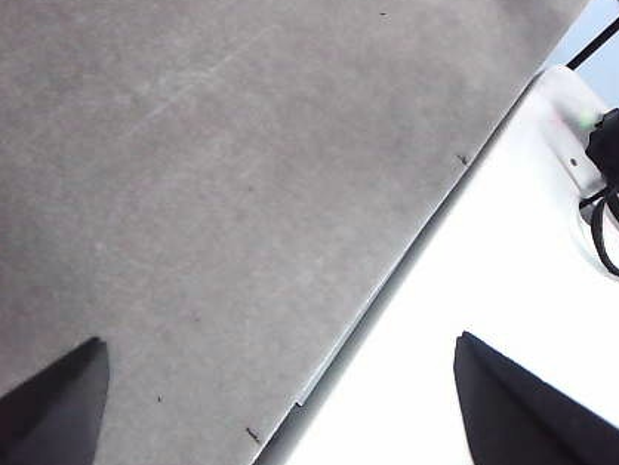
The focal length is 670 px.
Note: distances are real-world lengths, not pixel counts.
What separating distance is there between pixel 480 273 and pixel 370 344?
0.305ft

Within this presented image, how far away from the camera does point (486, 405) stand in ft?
0.348

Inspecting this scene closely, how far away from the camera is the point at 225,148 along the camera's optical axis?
33.7 cm

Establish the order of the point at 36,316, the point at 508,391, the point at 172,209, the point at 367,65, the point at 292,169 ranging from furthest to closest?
1. the point at 367,65
2. the point at 292,169
3. the point at 172,209
4. the point at 36,316
5. the point at 508,391

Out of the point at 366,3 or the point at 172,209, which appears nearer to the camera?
the point at 172,209

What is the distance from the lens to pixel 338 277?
0.349 m

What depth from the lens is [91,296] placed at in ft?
0.926

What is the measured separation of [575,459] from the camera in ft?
0.270

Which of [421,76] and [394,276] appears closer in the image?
[394,276]

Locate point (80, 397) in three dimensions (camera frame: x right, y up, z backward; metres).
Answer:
(-0.036, -0.026, -0.106)

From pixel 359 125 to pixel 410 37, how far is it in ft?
0.288

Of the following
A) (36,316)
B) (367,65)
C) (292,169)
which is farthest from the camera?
(367,65)

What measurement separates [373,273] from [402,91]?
0.124 meters

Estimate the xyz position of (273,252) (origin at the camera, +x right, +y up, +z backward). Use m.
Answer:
(-0.018, -0.010, -0.333)

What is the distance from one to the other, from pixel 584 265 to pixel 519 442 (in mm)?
383

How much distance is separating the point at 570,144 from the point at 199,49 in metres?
0.279

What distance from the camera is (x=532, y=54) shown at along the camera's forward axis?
495 mm

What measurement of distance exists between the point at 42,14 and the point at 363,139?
0.599 feet

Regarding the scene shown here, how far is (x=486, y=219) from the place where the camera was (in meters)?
0.417

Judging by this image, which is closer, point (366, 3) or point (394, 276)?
point (394, 276)

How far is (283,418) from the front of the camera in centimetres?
31.0

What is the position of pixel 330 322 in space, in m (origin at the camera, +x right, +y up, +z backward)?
(0.011, -0.045, -0.339)

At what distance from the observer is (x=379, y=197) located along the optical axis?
379 mm
